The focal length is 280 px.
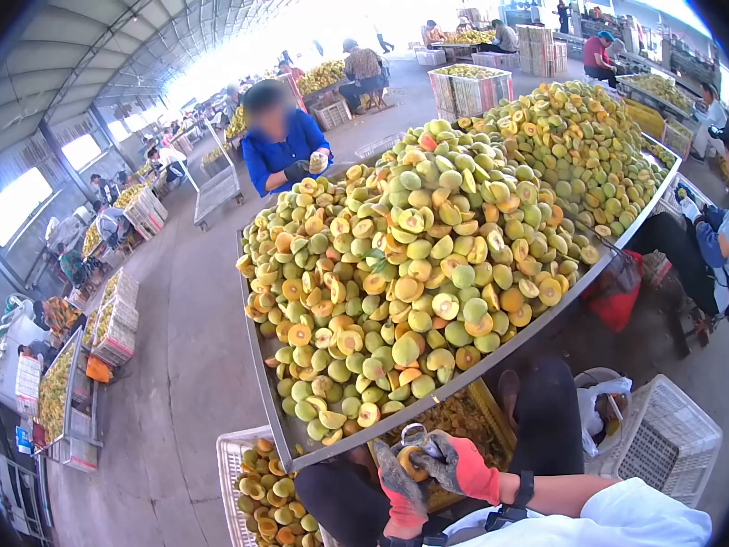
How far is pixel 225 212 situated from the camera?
2.388 metres

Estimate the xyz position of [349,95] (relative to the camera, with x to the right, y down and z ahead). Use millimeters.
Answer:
(-179, -2148, 2874)

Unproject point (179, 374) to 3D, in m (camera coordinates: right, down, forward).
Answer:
(-1.112, 0.594, 1.330)

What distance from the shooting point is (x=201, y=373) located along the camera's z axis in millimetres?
1331

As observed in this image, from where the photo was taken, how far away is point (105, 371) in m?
1.382

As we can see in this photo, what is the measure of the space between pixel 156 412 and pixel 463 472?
1.742 m

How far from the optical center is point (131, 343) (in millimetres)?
1591

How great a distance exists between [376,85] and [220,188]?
2088 mm

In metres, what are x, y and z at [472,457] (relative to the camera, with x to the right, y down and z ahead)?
(0.151, 0.254, 0.307)

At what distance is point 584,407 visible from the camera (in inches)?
18.81

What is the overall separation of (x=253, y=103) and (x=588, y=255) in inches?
55.25

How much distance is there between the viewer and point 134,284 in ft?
7.040

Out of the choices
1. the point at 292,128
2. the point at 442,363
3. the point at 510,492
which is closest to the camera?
the point at 510,492

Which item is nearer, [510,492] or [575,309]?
[510,492]

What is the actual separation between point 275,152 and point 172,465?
173.4 centimetres

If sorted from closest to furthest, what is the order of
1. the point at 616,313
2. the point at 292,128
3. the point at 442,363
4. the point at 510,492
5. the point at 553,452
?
the point at 510,492
the point at 553,452
the point at 442,363
the point at 616,313
the point at 292,128

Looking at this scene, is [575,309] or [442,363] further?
[575,309]

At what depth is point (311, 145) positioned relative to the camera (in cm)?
131.7

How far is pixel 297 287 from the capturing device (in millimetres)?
786

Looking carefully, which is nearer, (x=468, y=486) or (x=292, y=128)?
(x=468, y=486)

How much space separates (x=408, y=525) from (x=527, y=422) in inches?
11.95

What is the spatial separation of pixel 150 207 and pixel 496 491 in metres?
3.826

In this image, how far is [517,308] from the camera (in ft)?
1.864
